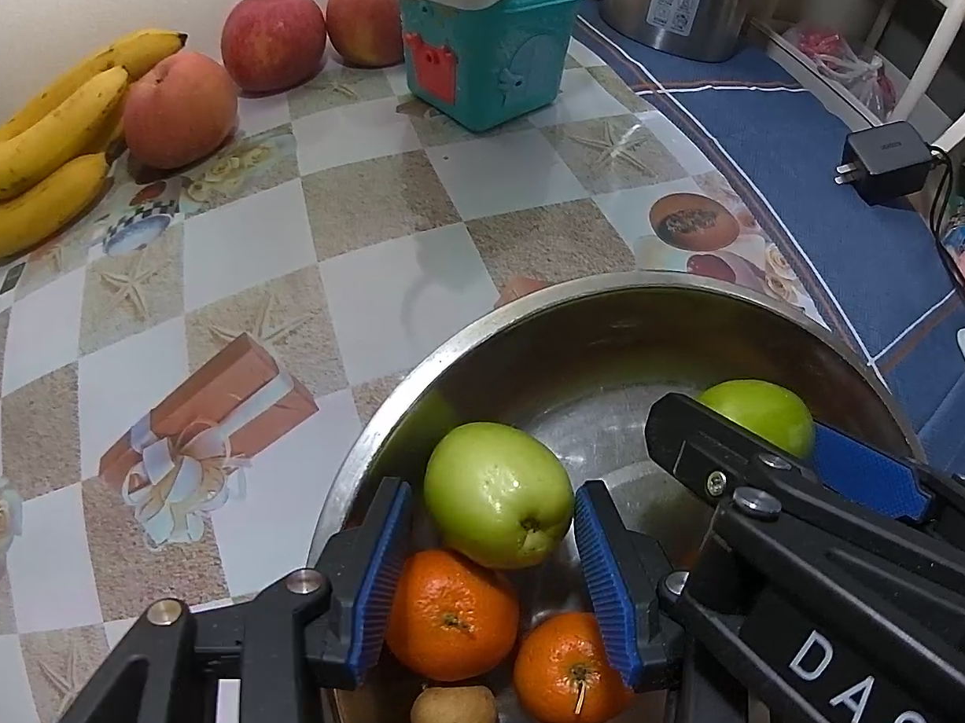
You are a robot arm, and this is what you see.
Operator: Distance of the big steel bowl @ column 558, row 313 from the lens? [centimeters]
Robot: Depth: 15.6 centimeters.
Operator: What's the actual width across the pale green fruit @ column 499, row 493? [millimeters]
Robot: It measures about 38 millimeters.
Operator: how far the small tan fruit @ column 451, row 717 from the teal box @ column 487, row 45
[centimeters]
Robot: Around 26.2 centimeters.
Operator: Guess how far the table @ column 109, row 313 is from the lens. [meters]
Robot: It's roughly 0.181 meters from the lens.
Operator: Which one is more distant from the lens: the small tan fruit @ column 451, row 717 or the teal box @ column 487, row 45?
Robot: The teal box is farther.
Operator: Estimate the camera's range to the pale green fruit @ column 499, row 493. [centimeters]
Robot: It's 10.3 centimeters away.
